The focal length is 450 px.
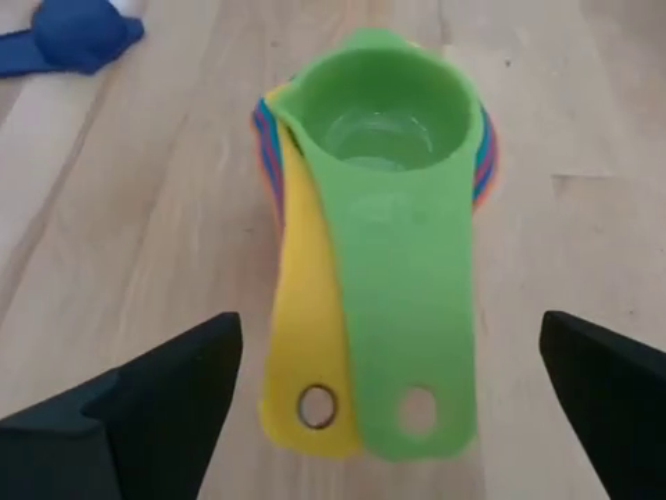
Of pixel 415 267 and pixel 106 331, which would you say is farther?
pixel 106 331

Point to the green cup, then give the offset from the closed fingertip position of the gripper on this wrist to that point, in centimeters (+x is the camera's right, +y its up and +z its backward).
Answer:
(394, 125), offset (0.8, 6.3, -4.9)

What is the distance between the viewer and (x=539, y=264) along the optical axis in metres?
0.19

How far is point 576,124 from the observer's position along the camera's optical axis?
0.745ft

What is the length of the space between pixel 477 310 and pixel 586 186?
87 millimetres

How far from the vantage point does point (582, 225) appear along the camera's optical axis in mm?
196

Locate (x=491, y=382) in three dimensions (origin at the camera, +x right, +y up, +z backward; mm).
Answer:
(58, -48, -162)

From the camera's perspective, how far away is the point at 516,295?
0.18m

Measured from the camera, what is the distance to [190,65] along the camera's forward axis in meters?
0.25

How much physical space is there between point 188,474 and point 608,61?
29.1 cm

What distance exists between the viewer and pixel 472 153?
0.13 m

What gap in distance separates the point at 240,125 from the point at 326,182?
0.12 m

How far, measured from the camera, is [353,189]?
0.12 meters

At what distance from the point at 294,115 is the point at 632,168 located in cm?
17.1

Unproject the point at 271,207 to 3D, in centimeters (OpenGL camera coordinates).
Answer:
(-2.7, 1.9, -20.3)

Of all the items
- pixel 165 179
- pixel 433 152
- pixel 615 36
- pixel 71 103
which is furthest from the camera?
pixel 615 36

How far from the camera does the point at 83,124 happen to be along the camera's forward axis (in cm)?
23.1
